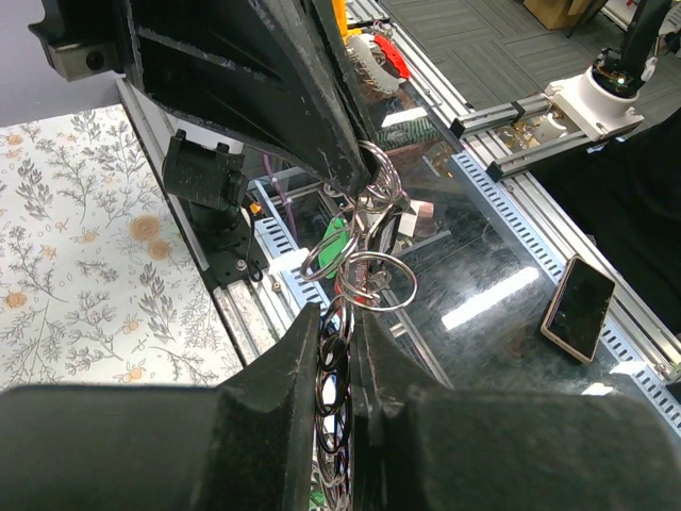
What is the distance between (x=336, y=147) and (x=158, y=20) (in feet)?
0.211

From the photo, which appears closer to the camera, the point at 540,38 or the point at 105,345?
the point at 105,345

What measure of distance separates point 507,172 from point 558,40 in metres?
2.612

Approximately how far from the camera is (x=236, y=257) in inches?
21.42

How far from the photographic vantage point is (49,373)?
0.444 m

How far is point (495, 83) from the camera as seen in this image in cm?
231.1

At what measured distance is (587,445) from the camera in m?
0.031

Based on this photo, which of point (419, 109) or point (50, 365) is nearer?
point (50, 365)

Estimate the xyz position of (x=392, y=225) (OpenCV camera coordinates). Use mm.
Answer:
(16, -12, 138)

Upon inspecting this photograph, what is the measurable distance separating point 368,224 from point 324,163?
0.078 feet

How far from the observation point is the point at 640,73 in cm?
76.8

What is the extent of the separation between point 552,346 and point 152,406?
646 millimetres

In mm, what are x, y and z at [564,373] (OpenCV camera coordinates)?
(307, 155, 569)

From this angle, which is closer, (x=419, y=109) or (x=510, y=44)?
(x=419, y=109)

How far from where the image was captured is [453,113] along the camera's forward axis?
80.1cm

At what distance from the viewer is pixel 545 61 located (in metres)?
2.539

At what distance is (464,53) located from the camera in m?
2.401

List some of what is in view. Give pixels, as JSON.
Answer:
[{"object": "green tag", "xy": [335, 236]}]
